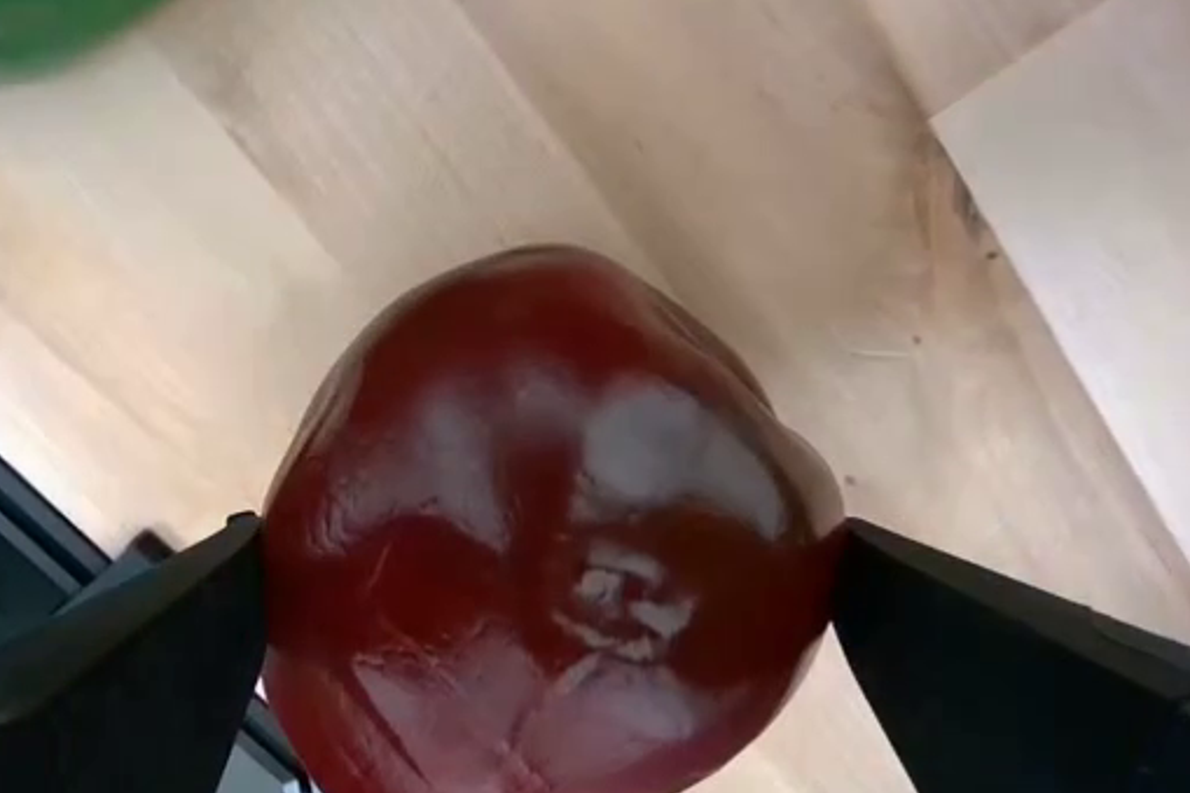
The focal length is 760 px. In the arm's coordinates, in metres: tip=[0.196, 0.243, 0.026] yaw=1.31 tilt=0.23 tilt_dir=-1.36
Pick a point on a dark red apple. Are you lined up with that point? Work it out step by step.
Dark red apple: pixel (550, 550)
Where the gripper would land: (564, 540)
Offset right in the picture: about 0.001 m
Offset up in the picture: about 0.016 m
Picture right, in the arm's axes = (cos(yaw), sin(yaw)) = (cos(1.31), sin(1.31)) = (0.258, 0.966)
Picture up, in the arm's axes = (-sin(yaw), cos(yaw)) = (-0.966, 0.258)
Move = offset right * picture right + offset up * picture up = 0.001 * (0.258, 0.966) + 0.016 * (-0.966, 0.258) = (-0.015, 0.005) m
New position = tip + move = (0.196, 0.243) + (-0.015, 0.005) = (0.181, 0.248) m
Distance to move = sqrt((-0.015)^2 + 0.005^2) = 0.016 m
Lined up (within 0.02 m)? 0.016 < 0.02, so yes
